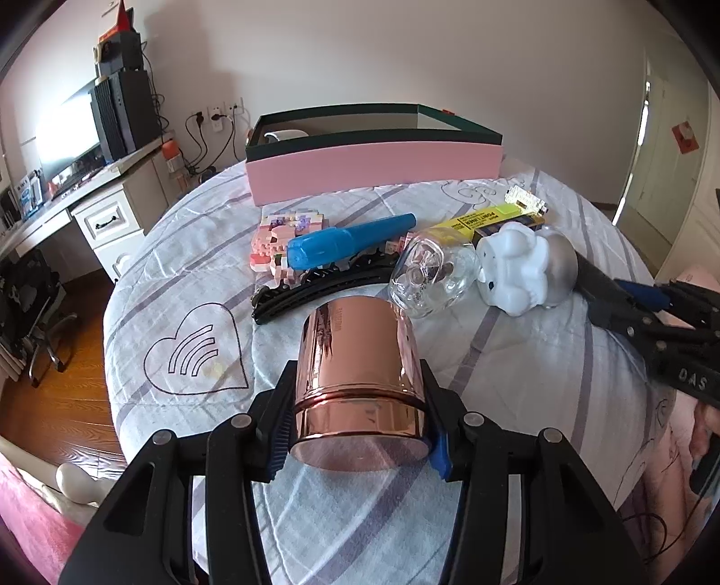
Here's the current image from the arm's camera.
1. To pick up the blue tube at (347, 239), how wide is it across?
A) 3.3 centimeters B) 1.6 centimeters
B
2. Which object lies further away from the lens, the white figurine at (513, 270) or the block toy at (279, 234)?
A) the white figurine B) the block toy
B
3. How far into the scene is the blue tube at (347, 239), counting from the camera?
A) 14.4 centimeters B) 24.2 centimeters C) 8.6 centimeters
A
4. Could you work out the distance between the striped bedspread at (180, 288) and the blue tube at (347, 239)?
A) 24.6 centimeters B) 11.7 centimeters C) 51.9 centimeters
B
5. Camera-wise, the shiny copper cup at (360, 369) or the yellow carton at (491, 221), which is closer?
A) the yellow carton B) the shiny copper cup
B
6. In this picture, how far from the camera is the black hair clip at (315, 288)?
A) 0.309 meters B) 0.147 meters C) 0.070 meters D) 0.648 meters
B
